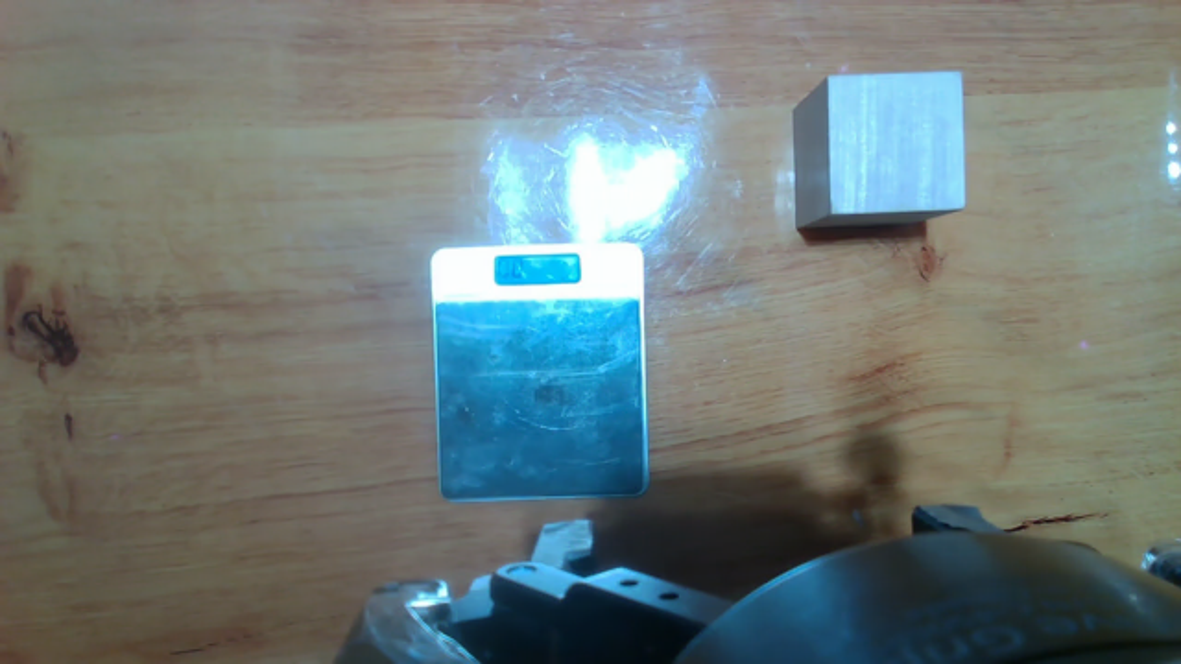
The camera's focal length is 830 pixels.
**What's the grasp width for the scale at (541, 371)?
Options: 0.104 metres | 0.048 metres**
0.104 metres

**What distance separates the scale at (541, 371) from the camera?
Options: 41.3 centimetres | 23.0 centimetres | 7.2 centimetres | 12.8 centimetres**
41.3 centimetres

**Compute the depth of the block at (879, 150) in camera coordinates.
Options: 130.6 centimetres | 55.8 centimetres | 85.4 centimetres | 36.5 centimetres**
36.5 centimetres

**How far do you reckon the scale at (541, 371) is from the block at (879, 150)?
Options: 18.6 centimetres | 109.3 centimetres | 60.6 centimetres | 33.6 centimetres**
18.6 centimetres

